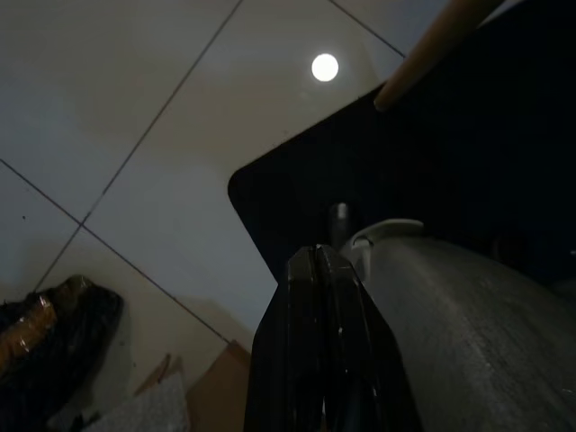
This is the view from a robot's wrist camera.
camera to the point at <253, 141> distance pls
Answer in inches.
Answer:
Measured from the camera, the point at <253, 141> is 24.2 inches away.
Find the distance between the point at <222, 330> and the camera. Answer in inches.
Answer:
The point at <222, 330> has a depth from the camera of 25.3 inches.
What depth does the camera see the point at <144, 151> at in inches?
Answer:
The image puts the point at <144, 151> at a depth of 24.8 inches.
Estimate how far the point at <151, 147> lies from the point at <144, 151> in the physical scene. Answer in inches.
Answer:
The point at <144, 151> and the point at <151, 147> sit about 0.6 inches from each other.
how far away is the point at <210, 198> from the camera in this shot
Answer in inches.
Answer:
The point at <210, 198> is at a depth of 24.6 inches.
Tell me the distance between the camera and the point at <256, 251>. Answer in inches.
Answer:
The point at <256, 251> lies at roughly 24.8 inches from the camera.
How far is the point at <210, 198> located from the point at <256, 251> in inches?
Answer:
distance from the point at <210, 198> to the point at <256, 251> is roughly 4.9 inches
